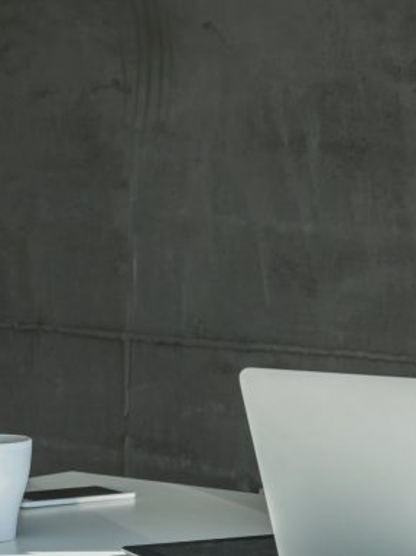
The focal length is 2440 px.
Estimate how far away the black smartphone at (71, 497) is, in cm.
240.9
